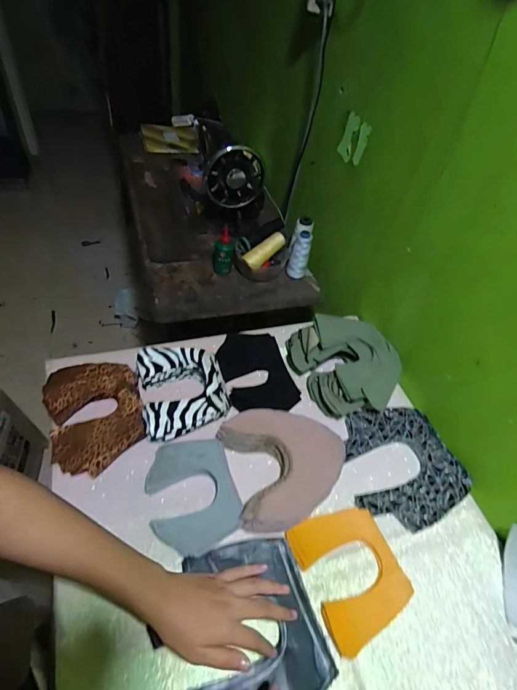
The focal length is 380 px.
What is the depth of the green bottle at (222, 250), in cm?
86.2
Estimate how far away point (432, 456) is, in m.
0.611
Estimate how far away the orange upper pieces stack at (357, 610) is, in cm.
51.2
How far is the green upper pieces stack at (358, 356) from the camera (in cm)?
69.8
